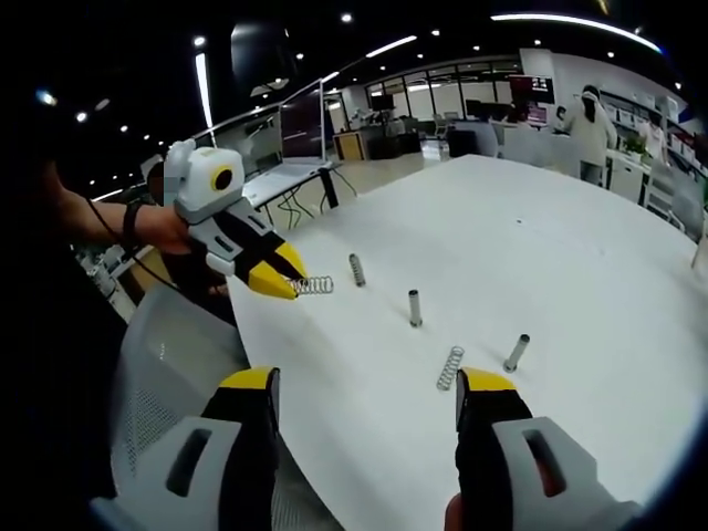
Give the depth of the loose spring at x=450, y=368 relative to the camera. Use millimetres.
about 235 mm
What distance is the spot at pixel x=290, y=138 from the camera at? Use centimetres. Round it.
about 67 cm
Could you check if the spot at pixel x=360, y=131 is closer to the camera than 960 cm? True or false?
true
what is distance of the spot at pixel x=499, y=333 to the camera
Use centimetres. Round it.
about 25 cm
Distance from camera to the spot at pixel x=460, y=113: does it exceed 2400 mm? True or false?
true
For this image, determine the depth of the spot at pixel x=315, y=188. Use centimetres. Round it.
about 365 cm
